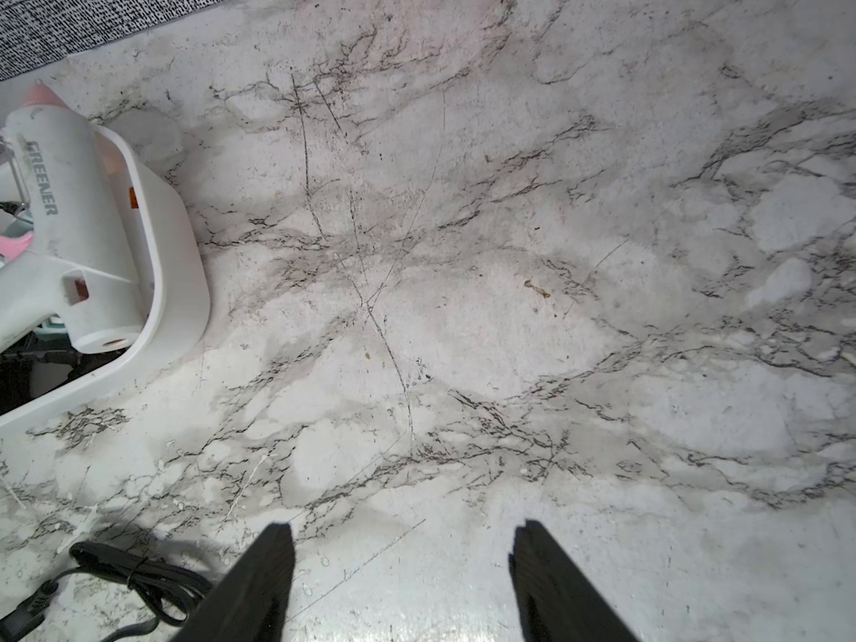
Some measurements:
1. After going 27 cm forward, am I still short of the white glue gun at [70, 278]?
No
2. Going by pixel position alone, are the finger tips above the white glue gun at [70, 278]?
No
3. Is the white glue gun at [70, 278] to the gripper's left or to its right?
Left
